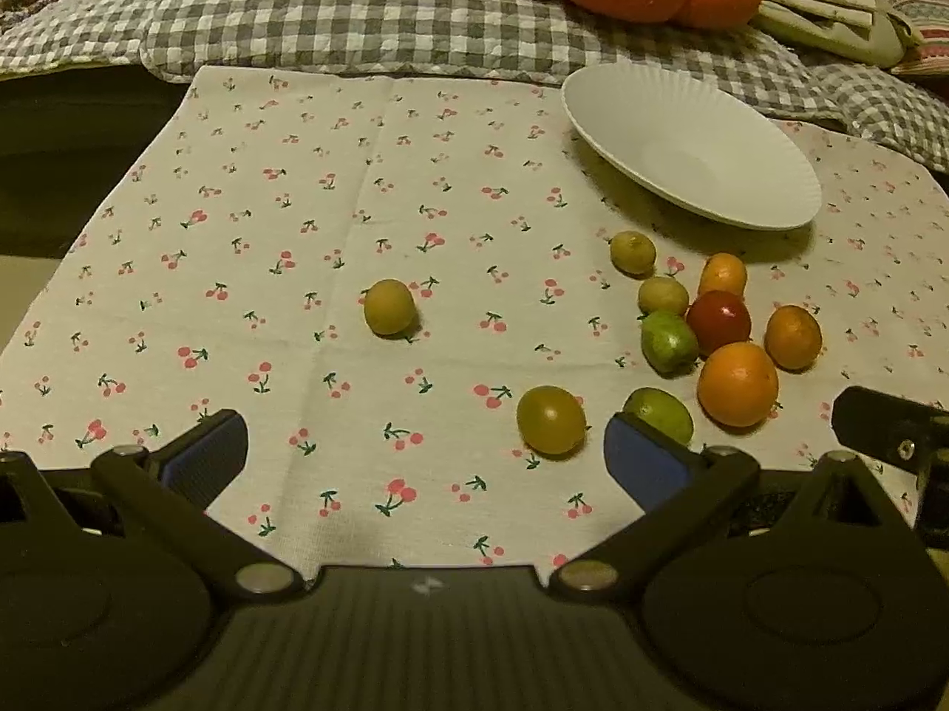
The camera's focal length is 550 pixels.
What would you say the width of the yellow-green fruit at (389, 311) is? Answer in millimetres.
around 24 mm
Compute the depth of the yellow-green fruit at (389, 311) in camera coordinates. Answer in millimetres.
around 263 mm
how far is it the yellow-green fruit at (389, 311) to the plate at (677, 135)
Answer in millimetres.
around 294 mm
